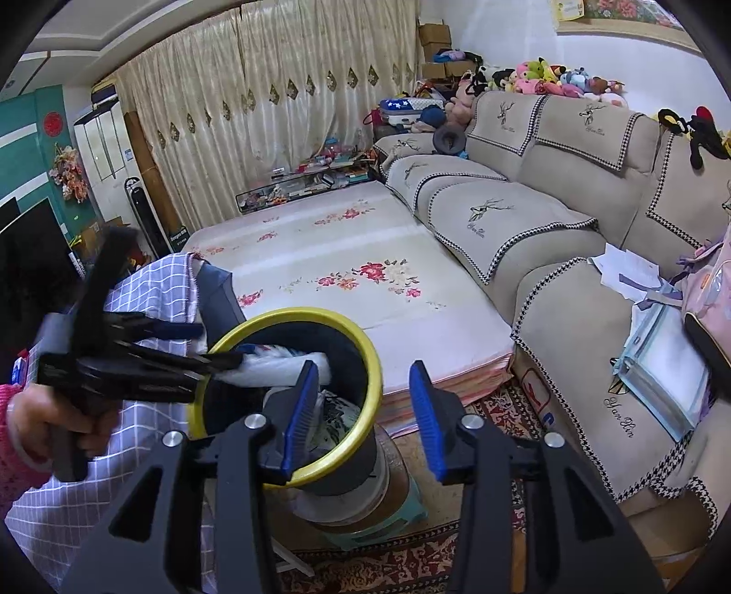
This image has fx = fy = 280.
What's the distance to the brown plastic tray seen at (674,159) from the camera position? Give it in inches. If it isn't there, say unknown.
unknown

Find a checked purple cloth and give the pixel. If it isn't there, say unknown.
(156,293)

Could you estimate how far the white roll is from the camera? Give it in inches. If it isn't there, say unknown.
12

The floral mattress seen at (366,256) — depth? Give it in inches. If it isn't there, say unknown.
53

